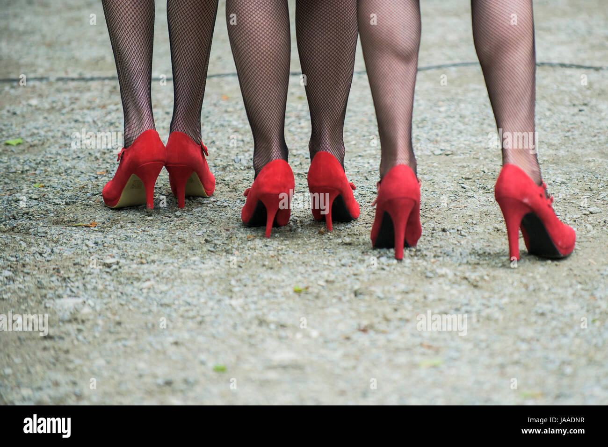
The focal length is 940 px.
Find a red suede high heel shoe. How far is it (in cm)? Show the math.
Pixel: (531, 216)
Edges: (502, 170), (559, 257)
Apparent span = √((559 - 502)² + (257 - 170)²) = 104 px
Actual span ≈ 17.5 cm
Distance from the camera = focal length · actual span / apparent span = 940 · 17.5 / 104 = 158.2 cm
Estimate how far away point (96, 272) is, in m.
1.629
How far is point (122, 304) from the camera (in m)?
1.520
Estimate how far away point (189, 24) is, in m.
1.855
